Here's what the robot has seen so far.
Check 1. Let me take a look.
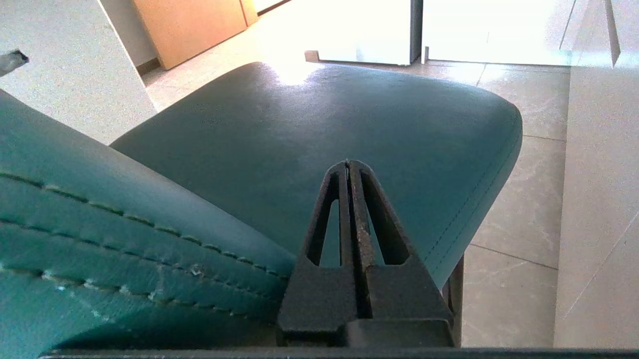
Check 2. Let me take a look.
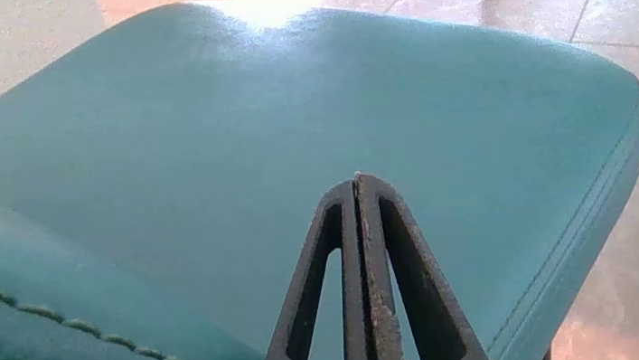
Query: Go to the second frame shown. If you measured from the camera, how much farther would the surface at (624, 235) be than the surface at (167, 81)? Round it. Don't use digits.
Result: seventy centimetres
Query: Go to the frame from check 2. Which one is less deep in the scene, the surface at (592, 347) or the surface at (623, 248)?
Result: the surface at (592, 347)
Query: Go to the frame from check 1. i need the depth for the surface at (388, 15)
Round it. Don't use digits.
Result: one hundred seventy-two centimetres
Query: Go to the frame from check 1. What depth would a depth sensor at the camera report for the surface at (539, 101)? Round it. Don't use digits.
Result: one hundred thirty-five centimetres
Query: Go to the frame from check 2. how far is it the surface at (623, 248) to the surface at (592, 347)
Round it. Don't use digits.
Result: twenty-three centimetres
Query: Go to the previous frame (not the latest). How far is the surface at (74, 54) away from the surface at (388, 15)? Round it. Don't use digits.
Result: one hundred forty-four centimetres
